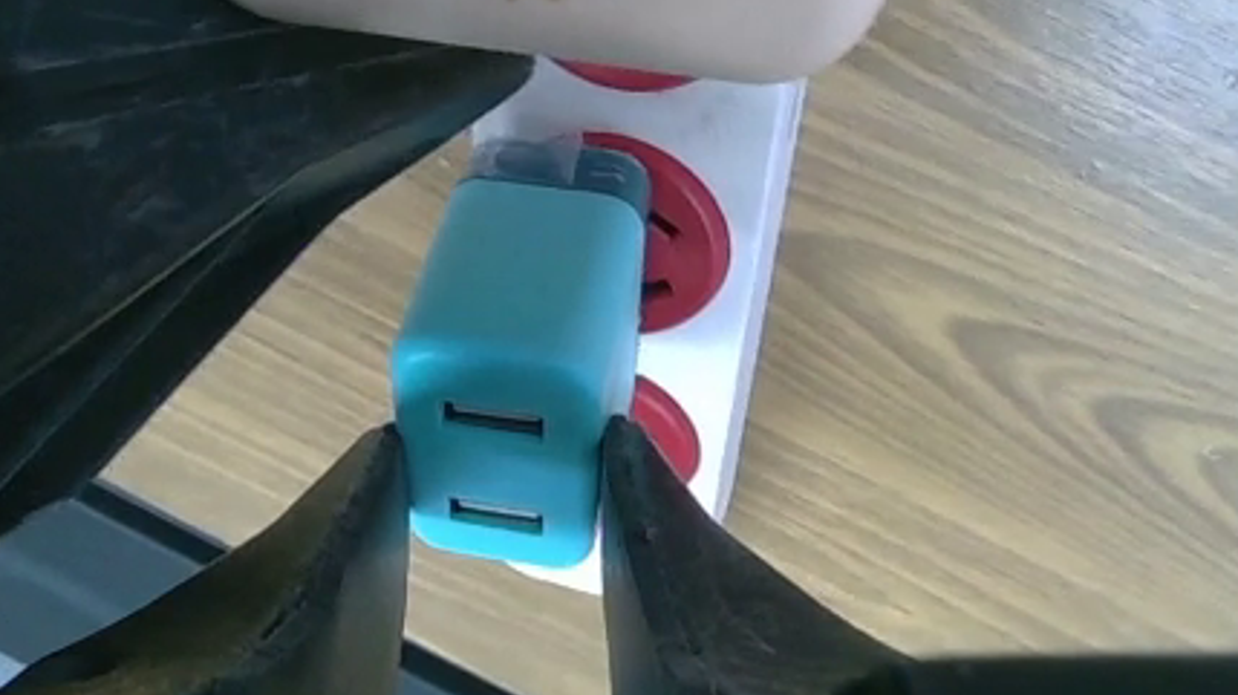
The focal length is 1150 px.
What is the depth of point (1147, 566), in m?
0.221
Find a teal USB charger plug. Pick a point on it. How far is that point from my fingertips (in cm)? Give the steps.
Where the fingertips would meet: at (507, 451), depth ≈ 14.9 cm
Teal USB charger plug: at (515, 359), depth ≈ 13.2 cm
Ahead = object depth − fingertip depth = 13.2 − 14.9 = -1.7 cm
Right of the fingertips ≈ 0.1 cm
Down from the fingertips ≈ -1.3 cm
Total distance = √(ahead² + right² + down²) = √((-1.7)² + 0.1² + (-1.3)²) = 2.1 cm
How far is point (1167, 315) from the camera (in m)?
0.185
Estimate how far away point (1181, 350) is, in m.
0.188
